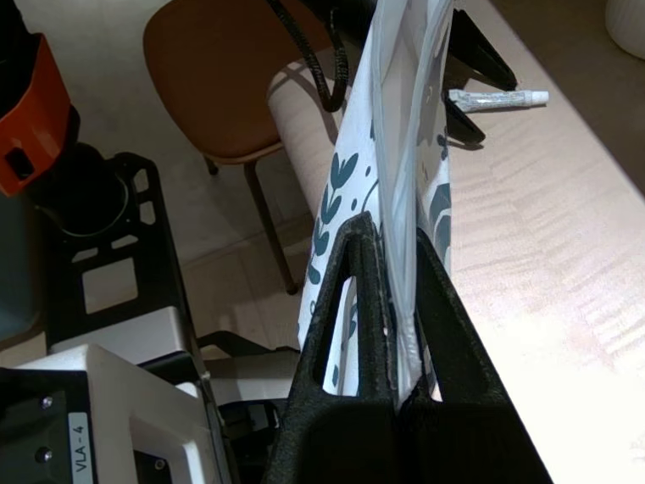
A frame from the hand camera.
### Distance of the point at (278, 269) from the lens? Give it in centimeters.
126.2

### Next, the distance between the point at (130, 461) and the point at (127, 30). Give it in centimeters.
167.4

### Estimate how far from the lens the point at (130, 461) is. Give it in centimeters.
33.9

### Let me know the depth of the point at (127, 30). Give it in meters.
1.728

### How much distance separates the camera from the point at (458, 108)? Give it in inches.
16.0

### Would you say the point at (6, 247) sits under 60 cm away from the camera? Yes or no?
No

